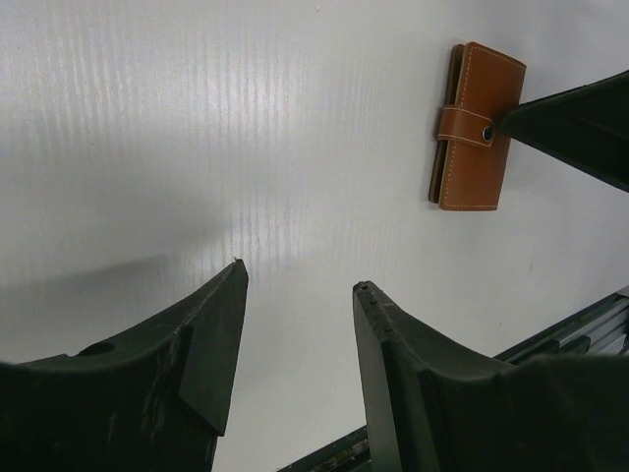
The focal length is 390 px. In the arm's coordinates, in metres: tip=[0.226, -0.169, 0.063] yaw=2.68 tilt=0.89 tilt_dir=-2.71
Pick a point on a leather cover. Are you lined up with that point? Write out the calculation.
Leather cover: pixel (486, 79)
Spot straight below the gripper: (242, 261)
Gap right in the picture ≈ 0.164 m
Gap up in the picture ≈ 0.097 m
Picture right, in the arm's axes = (cos(yaw), sin(yaw)) = (cos(2.68), sin(2.68)) = (-0.895, 0.445)
Picture up, in the arm's axes = (-sin(yaw), cos(yaw)) = (-0.445, -0.895)
Move = gap right * picture right + gap up * picture up = 0.164 * (-0.895, 0.445) + 0.097 * (-0.445, -0.895) = (-0.190, -0.014) m
Goal = tip + move = (0.226, -0.169) + (-0.190, -0.014) = (0.036, -0.183) m
Distance to move = sqrt((-0.190)^2 + (-0.014)^2) = 0.191 m
Lined up (within 0.02 m)? 0.191 >= 0.02, so no
